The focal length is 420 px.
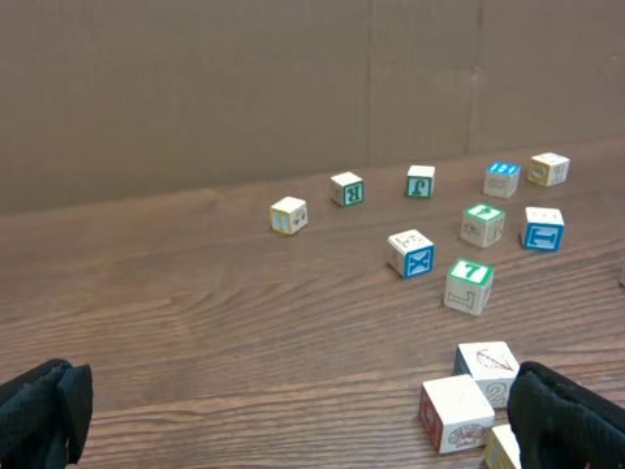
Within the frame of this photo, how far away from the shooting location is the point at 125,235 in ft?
1.66

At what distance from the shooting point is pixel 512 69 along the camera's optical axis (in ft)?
1.95

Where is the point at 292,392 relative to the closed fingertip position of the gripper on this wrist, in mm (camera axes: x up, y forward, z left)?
(-76, 199, 7)

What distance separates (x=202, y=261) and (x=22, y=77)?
1.195ft

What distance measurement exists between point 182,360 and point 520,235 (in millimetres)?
349

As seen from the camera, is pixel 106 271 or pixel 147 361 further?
pixel 106 271

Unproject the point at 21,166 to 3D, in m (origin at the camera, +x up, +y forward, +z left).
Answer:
(0.100, 0.589, 0.426)

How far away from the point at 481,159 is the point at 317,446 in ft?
1.63

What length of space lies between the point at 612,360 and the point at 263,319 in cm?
25.5

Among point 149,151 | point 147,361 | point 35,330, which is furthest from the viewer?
point 149,151

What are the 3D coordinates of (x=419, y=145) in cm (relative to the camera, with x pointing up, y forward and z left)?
(13.0, 63.0, -15.6)

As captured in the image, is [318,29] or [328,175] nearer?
[318,29]

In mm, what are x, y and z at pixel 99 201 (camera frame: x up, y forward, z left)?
(51, 627, 326)

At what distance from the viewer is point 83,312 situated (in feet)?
1.26

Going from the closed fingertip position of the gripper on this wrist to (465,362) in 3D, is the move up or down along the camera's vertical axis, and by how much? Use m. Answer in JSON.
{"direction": "down", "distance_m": 0.047}

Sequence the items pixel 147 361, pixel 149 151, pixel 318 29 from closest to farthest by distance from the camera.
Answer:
1. pixel 147 361
2. pixel 318 29
3. pixel 149 151

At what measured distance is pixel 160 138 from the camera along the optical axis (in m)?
0.59

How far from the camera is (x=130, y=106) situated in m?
0.56

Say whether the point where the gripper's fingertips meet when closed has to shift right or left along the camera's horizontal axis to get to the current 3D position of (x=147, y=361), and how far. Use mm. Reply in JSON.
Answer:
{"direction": "left", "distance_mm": 123}

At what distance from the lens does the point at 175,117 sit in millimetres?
575

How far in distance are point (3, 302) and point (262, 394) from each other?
0.30 metres

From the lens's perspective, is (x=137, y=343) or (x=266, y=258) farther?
(x=266, y=258)

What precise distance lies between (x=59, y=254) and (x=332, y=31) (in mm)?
433

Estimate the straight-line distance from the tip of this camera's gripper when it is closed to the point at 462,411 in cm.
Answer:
18.4

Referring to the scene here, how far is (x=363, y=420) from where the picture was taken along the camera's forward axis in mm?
272

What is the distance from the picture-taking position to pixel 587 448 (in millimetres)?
68

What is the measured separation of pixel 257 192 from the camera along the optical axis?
58.3cm
